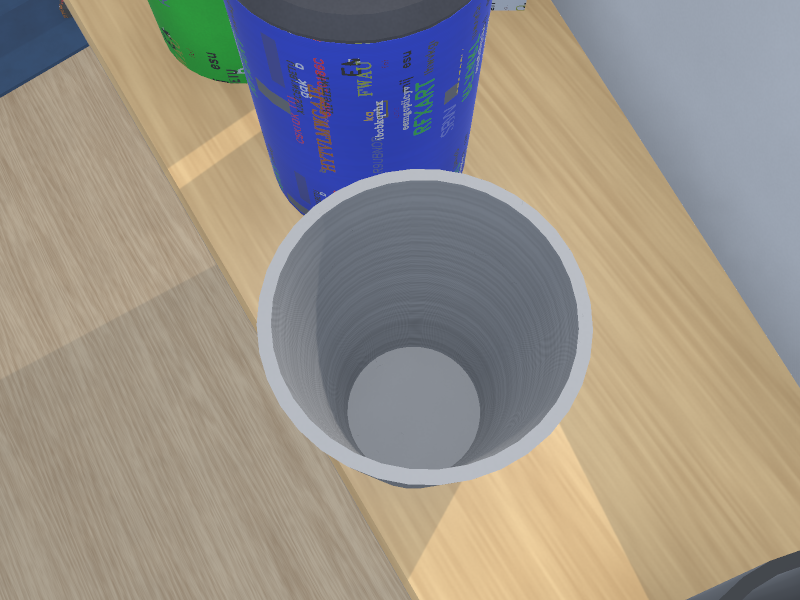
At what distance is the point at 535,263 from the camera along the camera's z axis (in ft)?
0.557

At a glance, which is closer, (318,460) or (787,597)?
(787,597)

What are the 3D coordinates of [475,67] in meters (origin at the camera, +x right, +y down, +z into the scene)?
(0.022, -0.067, 0.208)

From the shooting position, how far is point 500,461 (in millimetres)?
142

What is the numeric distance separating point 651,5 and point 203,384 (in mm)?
1086

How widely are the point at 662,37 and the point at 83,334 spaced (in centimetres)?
119.8

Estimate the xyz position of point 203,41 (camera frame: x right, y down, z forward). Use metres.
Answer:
(-0.072, -0.095, 0.264)

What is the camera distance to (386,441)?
23.6 cm

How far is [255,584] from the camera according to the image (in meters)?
1.104

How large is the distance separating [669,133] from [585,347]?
0.479ft

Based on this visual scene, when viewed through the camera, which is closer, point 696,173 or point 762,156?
point 762,156

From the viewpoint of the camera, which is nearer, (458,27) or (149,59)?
(458,27)

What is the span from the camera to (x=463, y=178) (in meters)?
0.166

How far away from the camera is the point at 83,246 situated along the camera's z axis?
1311 mm

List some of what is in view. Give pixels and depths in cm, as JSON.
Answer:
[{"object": "cup", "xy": [424, 327], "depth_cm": 23.4}]

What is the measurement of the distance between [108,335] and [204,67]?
3.515 ft

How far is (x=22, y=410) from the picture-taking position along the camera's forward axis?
1.200m

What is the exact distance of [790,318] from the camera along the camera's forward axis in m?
0.239
